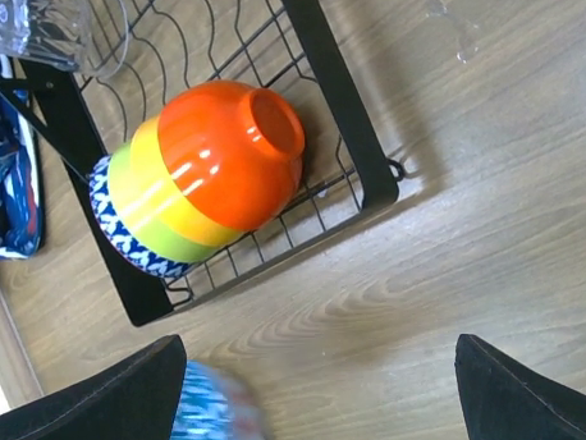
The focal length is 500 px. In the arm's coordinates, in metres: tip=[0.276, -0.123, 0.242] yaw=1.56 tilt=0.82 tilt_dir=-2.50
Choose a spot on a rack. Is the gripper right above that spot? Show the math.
Rack: at (251, 27)
Spot straight below the gripper: (516, 234)
Offset right in the picture ≈ -0.218 m
Offset up in the picture ≈ 0.154 m
Picture right, in the arm's axes = (cos(yaw), sin(yaw)) = (cos(1.56), sin(1.56)) = (0.011, 1.000)
Picture up, in the arm's axes = (-sin(yaw), cos(yaw)) = (-1.000, 0.011)
Move = offset right × picture right + offset up × picture up = -0.218 × (0.011, 1.000) + 0.154 × (-1.000, 0.011) = (-0.156, -0.216) m
New position = tip + move = (0.276, -0.123) + (-0.156, -0.216) = (0.120, -0.339) m
Distance to move = √((-0.156)² + (-0.216)²) = 0.266 m
Lined up (within 0.02 m)? 0.266 ≥ 0.02, so no
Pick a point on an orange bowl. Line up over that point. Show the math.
Orange bowl: at (230, 137)
Spot straight below the gripper: (516, 234)
Offset right in the picture ≈ -0.158 m
Offset up in the picture ≈ 0.064 m
Picture right, in the arm's axes = (cos(yaw), sin(yaw)) = (cos(1.56), sin(1.56)) = (0.011, 1.000)
Picture up, in the arm's axes = (-sin(yaw), cos(yaw)) = (-1.000, 0.011)
Move = offset right × picture right + offset up × picture up = -0.158 × (0.011, 1.000) + 0.064 × (-1.000, 0.011) = (-0.066, -0.157) m
New position = tip + move = (0.276, -0.123) + (-0.066, -0.157) = (0.210, -0.280) m
Distance to move = √((-0.066)² + (-0.157)²) = 0.170 m
Lined up to begin with (within 0.02 m)? 0.170 ≥ 0.02, so no
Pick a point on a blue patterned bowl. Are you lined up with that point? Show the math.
Blue patterned bowl: at (128, 246)
Spot straight below the gripper: (516, 234)
Offset right in the picture ≈ -0.256 m
Offset up in the picture ≈ -0.013 m
Picture right, in the arm's axes = (cos(yaw), sin(yaw)) = (cos(1.56), sin(1.56)) = (0.011, 1.000)
Picture up, in the arm's axes = (-sin(yaw), cos(yaw)) = (-1.000, 0.011)
Move = offset right × picture right + offset up × picture up = -0.256 × (0.011, 1.000) + (-0.013) × (-1.000, 0.011) = (0.010, -0.256) m
New position = tip + move = (0.276, -0.123) + (0.010, -0.256) = (0.286, -0.379) m
Distance to move = √(0.010² + (-0.256)²) = 0.256 m
Lined up (within 0.02 m)? 0.256 ≥ 0.02, so no
